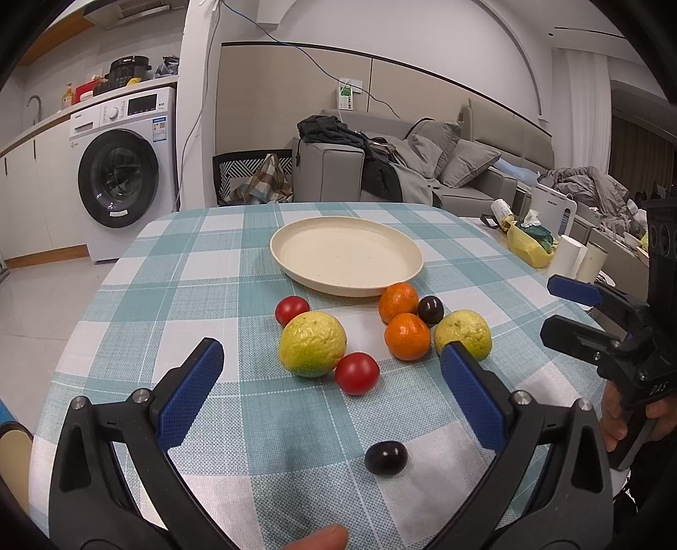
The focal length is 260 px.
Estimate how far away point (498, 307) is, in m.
0.275
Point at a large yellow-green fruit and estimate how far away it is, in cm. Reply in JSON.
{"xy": [313, 339], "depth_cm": 16.7}
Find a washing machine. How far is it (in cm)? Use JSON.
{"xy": [123, 147], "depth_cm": 81.1}
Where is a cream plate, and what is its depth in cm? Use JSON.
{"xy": [332, 254], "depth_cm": 35.1}
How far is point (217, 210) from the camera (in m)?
0.488
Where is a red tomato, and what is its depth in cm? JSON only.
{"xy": [358, 373], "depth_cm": 16.5}
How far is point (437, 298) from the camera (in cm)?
21.5
